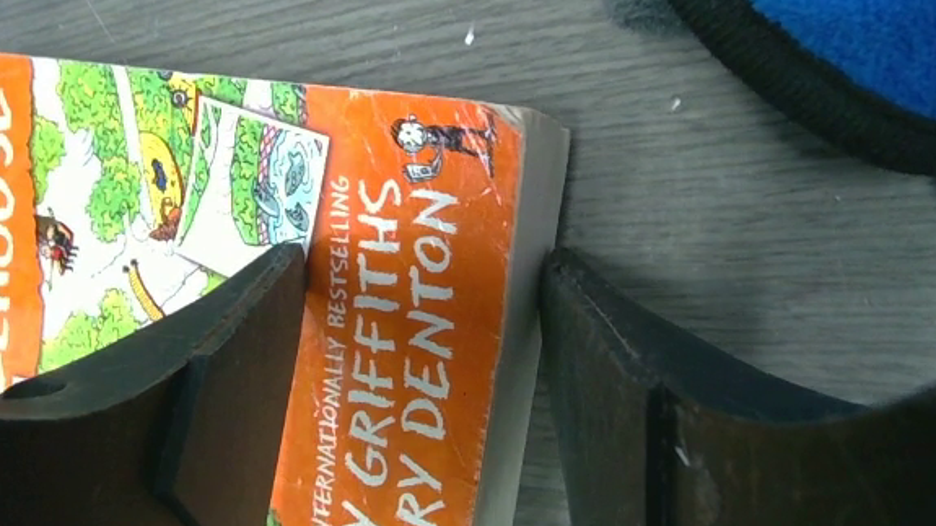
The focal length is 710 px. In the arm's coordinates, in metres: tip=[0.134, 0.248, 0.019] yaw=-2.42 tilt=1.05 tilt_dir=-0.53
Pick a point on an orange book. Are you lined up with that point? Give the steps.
Orange book: at (129, 176)
Where the gripper would land, going straight down: (419, 263)
Gap right in the image ≈ -0.076 m
Gap up in the image ≈ 0.021 m
Image right, in the arm's axes = (cos(yaw), sin(yaw)) = (cos(-2.42), sin(-2.42)) = (-0.751, -0.661)
Image up, in the arm's axes = (-sin(yaw), cos(yaw)) = (0.661, -0.751)
Move = gap right * image right + gap up * image up = -0.076 * (-0.751, -0.661) + 0.021 * (0.661, -0.751) = (0.071, 0.034) m
Goal = tip + move = (0.134, 0.248) + (0.071, 0.034) = (0.205, 0.282) m
Length of the move = sqrt(0.071^2 + 0.034^2) = 0.079 m
Lined up (within 0.02 m)? 0.079 >= 0.02, so no
